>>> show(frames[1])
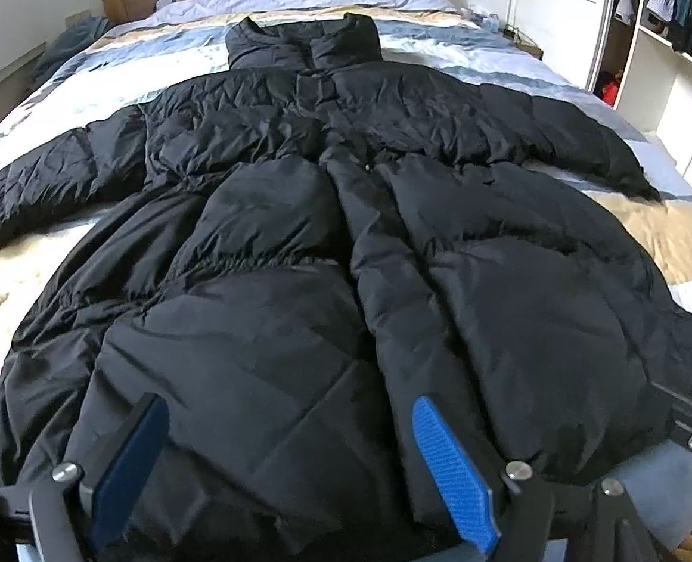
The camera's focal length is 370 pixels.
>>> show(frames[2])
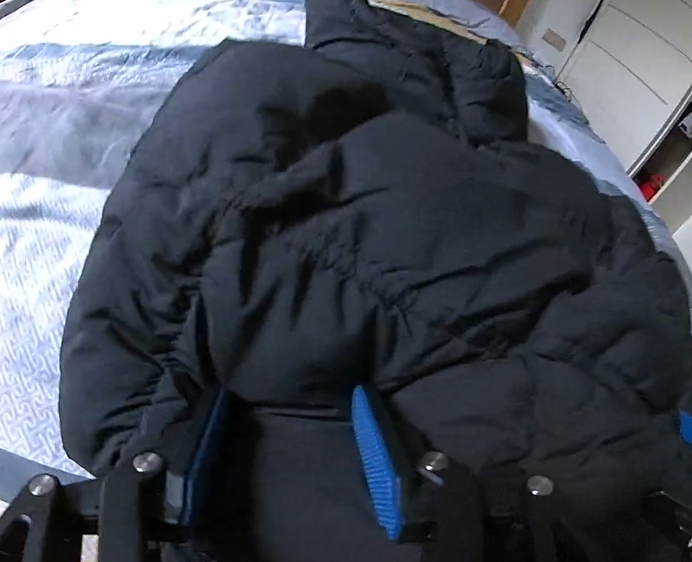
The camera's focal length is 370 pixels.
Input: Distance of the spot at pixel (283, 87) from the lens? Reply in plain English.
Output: I'd say 0.138 meters.
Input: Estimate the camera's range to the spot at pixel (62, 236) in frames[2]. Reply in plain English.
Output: Estimated at 0.156 meters.
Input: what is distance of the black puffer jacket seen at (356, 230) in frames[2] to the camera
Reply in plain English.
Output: It's 0.116 meters away.
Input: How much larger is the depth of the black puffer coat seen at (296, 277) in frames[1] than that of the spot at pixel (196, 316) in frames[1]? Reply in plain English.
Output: I'd say 0.029 meters.
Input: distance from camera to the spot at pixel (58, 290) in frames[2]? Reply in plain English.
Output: That's 0.140 meters.
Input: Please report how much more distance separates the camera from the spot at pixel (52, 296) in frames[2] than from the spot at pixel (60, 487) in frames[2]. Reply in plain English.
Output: Around 0.083 meters deeper.
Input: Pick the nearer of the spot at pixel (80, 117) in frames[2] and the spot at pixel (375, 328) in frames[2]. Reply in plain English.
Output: The spot at pixel (375, 328) in frames[2], by the look of it.
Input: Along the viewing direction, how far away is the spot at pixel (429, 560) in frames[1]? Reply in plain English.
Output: Somewhere near 0.161 meters.
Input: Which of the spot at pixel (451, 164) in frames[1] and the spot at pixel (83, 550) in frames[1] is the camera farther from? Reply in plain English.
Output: The spot at pixel (451, 164) in frames[1].
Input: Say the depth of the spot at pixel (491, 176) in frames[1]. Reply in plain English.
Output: About 0.352 meters.
